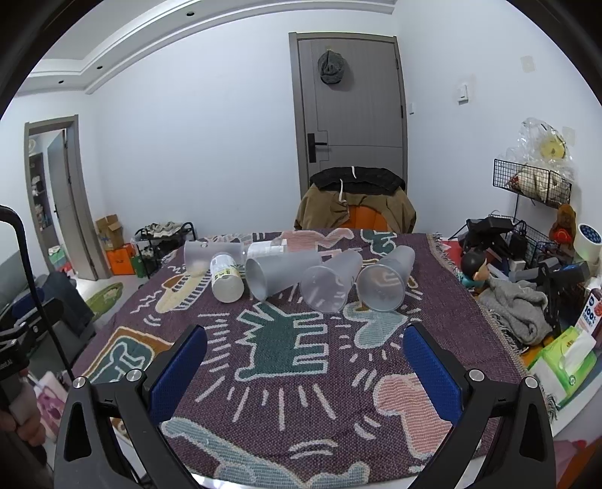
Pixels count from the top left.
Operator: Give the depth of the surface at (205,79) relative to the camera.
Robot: About 1.391 m.
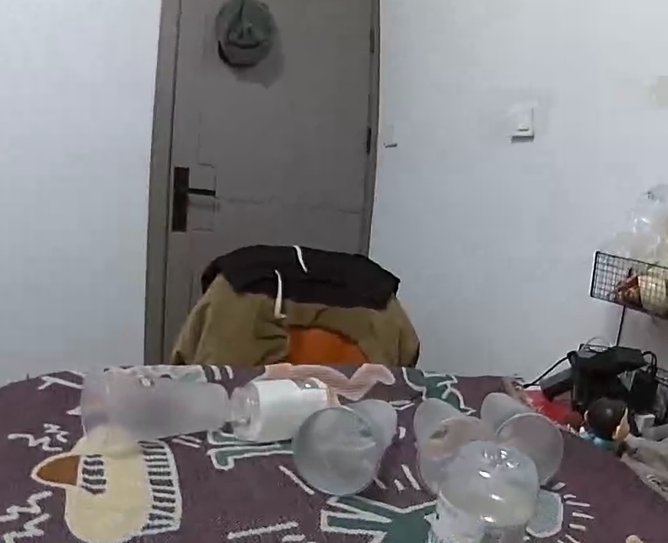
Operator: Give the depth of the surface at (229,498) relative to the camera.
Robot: About 0.426 m.
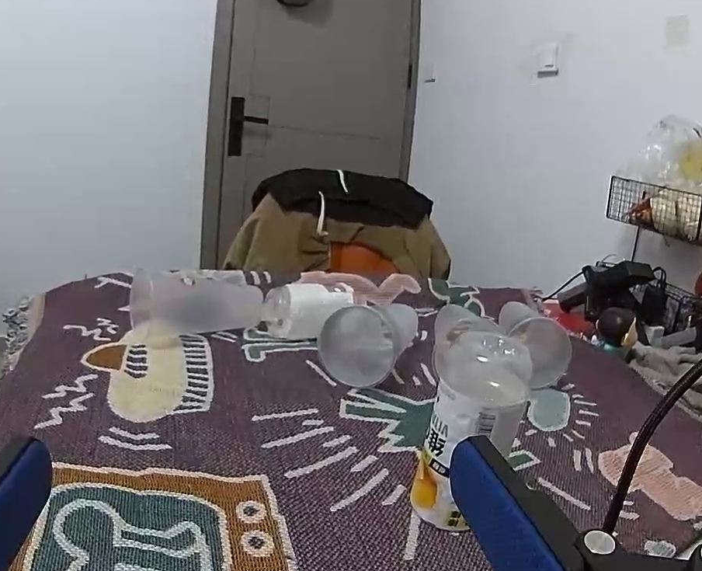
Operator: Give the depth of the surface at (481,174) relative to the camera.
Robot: About 1.647 m.
